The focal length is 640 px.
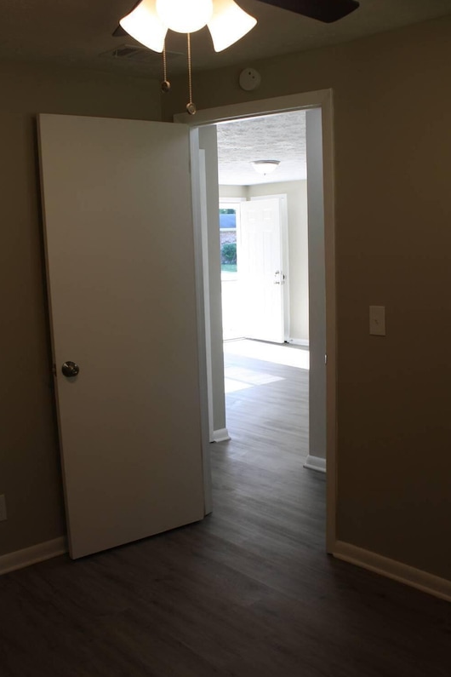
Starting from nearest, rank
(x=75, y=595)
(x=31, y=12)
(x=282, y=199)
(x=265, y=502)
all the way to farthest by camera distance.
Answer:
(x=31, y=12)
(x=75, y=595)
(x=265, y=502)
(x=282, y=199)

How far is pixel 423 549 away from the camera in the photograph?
2.80 m

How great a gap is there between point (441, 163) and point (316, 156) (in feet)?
5.04

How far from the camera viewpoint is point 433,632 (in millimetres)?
2493

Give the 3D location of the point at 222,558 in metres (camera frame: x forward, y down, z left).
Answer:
(3.12, 1.08, 0.01)

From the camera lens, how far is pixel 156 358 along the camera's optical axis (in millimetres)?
3304

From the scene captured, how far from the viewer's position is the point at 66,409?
3055 millimetres

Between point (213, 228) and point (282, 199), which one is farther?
point (282, 199)

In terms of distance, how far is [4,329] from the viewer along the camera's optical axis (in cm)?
302

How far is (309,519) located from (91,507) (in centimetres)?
120

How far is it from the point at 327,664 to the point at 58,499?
160 cm

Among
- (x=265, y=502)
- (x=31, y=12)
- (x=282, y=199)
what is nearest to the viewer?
(x=31, y=12)

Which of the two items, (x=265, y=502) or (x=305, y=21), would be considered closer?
(x=305, y=21)

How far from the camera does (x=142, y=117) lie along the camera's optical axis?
3.42 metres

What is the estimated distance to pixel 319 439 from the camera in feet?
14.0

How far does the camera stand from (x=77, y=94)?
10.4ft

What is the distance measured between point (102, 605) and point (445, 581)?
1.48 m

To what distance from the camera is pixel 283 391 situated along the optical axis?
20.8 ft

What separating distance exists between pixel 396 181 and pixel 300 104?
0.59 metres

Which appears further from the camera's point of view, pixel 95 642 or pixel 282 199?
pixel 282 199

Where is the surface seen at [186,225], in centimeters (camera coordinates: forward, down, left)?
(334, -59, 20)

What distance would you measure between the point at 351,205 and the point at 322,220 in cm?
118

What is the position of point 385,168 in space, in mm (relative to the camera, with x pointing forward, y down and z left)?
(2738, -726, -685)
